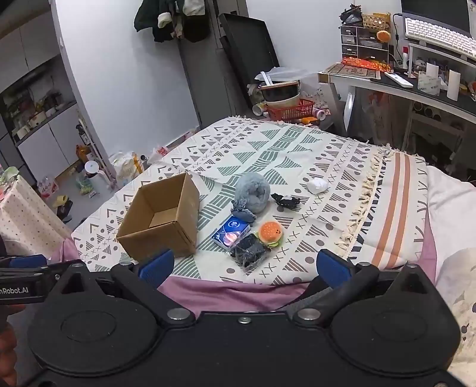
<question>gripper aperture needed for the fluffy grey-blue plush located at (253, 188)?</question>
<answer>79 mm</answer>
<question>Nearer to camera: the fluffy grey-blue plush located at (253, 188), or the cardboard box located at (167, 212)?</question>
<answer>The fluffy grey-blue plush</answer>
